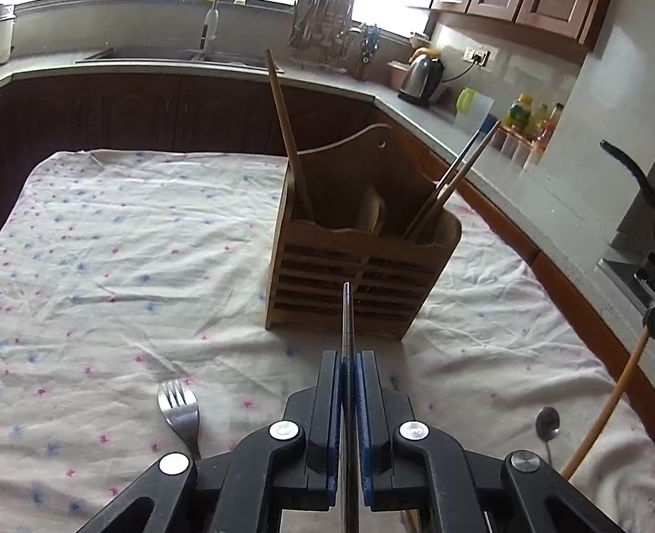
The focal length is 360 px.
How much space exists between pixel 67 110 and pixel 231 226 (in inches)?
42.10

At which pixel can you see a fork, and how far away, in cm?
(180, 404), 22.9 cm

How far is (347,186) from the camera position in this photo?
1.004 feet

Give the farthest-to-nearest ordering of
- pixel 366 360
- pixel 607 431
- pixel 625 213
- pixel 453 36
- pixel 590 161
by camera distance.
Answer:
pixel 453 36 → pixel 590 161 → pixel 625 213 → pixel 607 431 → pixel 366 360

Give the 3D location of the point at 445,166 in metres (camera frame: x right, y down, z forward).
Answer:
(0.302, -0.259, 0.866)

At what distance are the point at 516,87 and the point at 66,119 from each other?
1.764 meters

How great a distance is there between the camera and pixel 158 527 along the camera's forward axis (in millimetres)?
47

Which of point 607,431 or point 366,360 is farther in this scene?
point 607,431

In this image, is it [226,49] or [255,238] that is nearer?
[255,238]

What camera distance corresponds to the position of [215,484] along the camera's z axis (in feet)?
0.209

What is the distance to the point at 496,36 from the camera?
1.265 meters

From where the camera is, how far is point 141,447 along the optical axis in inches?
7.97

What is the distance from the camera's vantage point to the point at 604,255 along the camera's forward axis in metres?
0.606

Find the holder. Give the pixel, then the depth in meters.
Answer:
(361, 268), 0.292 meters

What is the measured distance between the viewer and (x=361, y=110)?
4.167 ft

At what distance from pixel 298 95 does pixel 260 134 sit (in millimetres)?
200

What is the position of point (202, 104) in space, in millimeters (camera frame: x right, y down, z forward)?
(-438, -557, 1098)

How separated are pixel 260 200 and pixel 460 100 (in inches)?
40.44

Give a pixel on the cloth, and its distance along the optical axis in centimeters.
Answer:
(83, 251), 32.8 centimeters

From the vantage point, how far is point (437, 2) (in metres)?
1.248

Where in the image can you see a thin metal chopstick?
(347, 320)
